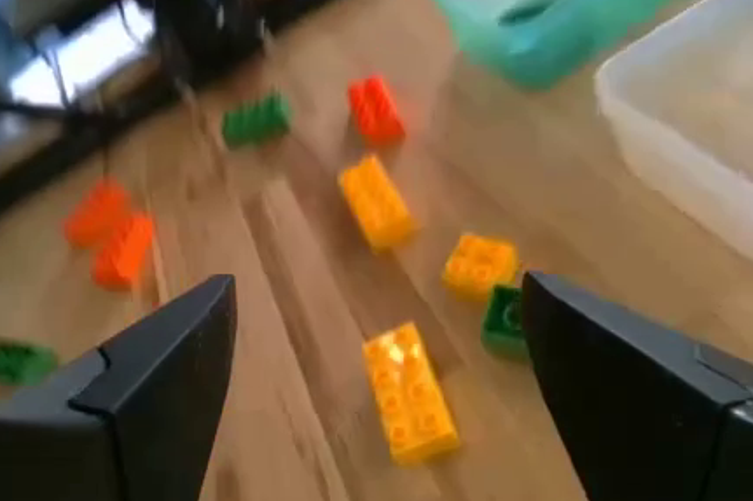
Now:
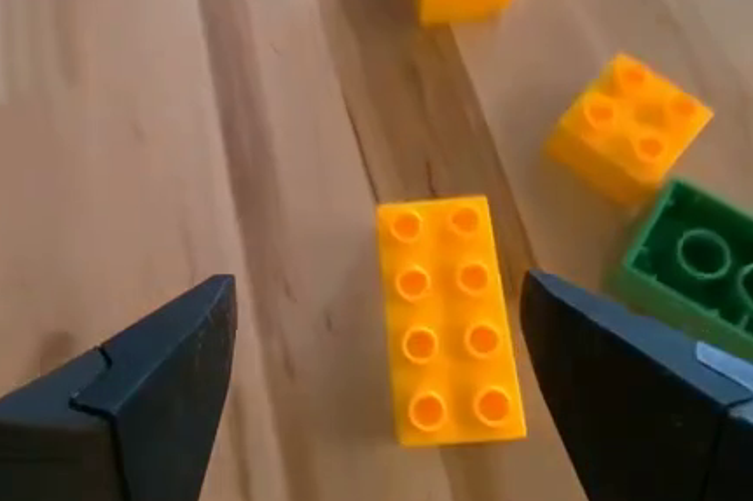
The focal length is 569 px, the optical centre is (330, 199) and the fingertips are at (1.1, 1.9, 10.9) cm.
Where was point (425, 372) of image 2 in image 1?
[395, 415]
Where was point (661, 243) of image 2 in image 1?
[495, 315]
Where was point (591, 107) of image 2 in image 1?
[451, 264]
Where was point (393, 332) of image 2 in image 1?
[379, 402]
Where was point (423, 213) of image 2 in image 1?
[382, 340]
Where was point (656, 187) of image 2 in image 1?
[490, 291]
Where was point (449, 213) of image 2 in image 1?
[395, 335]
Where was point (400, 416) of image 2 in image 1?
[389, 441]
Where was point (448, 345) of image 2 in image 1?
[403, 398]
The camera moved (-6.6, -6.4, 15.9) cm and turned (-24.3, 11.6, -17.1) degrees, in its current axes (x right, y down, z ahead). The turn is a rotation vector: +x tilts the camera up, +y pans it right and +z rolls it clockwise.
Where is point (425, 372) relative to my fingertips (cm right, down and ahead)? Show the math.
Same point in image 1: (395, 415)
Lens distortion: small
Without the rotation = (395, 415) rotated by (24.3, -11.6, 17.1) degrees = (251, 159)
Shift in y = 159 - 372 = -213 px
Pixels from centre = 159 - 199 = -40 px
Depth = (focal length × move down - pixels from centre × move ahead) / shift = (569 × (-6.4) - (-40) × 15.9) / (-213) = (-3641.6 - (-636)) / (-213) = -3005.6 / (-213) = 14.1 cm
Right of the camera = (x - centre x) × depth / focal length = (425 - 330) × 14.1 / 569 = 2.4 cm
Down from the camera = (y - centre y) × depth / focal length = (372 - 199) × 14.1 / 569 = 4.3 cm
From the fingertips = (right, down, depth) - fingertips = (2.4, 4.3, 14.1) - (1.1, 1.9, 10.9) = (1.3, 2.4, 3.2) cm
Between the fingers? no
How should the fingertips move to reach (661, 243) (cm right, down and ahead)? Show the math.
Same point in image 1: (495, 315)
Lens distortion: small
Without the rotation = (495, 315) rotated by (24.3, -11.6, 17.1) degrees = (371, 98)
Shift in x = 371 - 661 = -290 px
Pixels from centre = 371 - 330 = 41 px
Depth = (focal length × move right - pixels from centre × move ahead) / shift = (569 × (-6.6) - 41 × 15.9) / (-290) = (-3755.4 - 651.9) / (-290) = -4407.3 / (-290) = 15.2 cm
Right of the camera = (x - centre x) × depth / focal length = (661 - 330) × 15.2 / 569 = 8.8 cm
Down from the camera = (y - centre y) × depth / focal length = (243 - 199) × 15.2 / 569 = 1.2 cm
From the fingertips = (right, down, depth) - fingertips = (8.8, 1.2, 15.2) - (1.1, 1.9, 10.9) = (7.7, -0.7, 4.3) cm
Between the fingers? no
